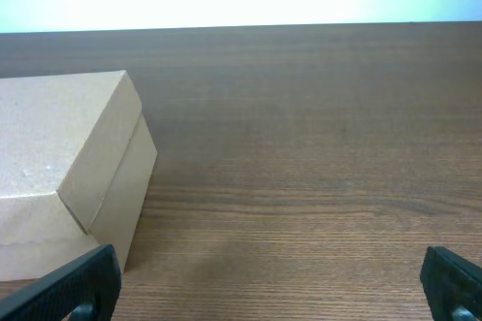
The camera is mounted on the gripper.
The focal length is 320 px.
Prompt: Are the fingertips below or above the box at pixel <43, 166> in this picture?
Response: below

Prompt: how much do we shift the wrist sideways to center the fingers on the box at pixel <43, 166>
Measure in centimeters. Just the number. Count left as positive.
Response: +13.6

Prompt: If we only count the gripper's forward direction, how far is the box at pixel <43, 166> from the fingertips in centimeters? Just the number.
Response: 9.0

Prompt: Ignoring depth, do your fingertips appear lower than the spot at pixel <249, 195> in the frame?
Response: yes

